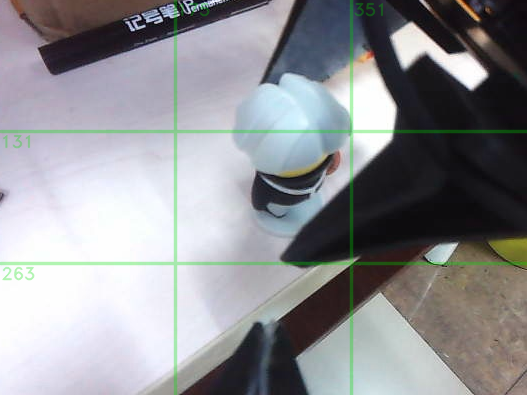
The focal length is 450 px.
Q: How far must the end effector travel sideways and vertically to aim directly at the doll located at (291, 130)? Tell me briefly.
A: 0.001 meters right and 0.016 meters up should do it.
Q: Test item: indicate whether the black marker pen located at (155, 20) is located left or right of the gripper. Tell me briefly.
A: Left, judging by the image.
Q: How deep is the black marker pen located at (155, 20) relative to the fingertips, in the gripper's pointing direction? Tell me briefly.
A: 0.197 meters or so.
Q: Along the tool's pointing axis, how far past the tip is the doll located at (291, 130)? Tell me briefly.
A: About 0.066 meters, forward only.
